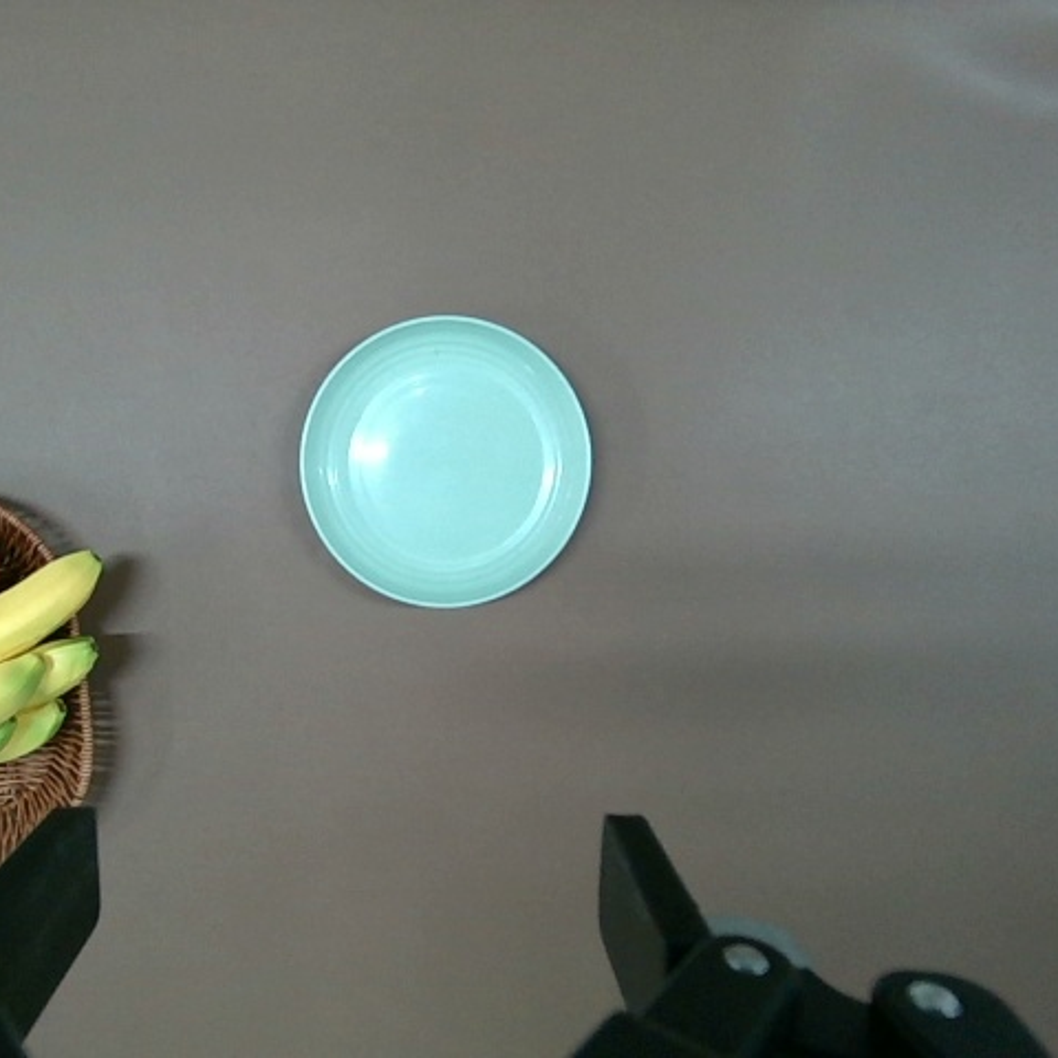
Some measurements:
**Question:** What would you say the width of the pale mint-green plate is (cm)?
**Answer:** 19.8

**Question:** How much distance separates the camera from the pale mint-green plate (cm)?
**Answer:** 60.2

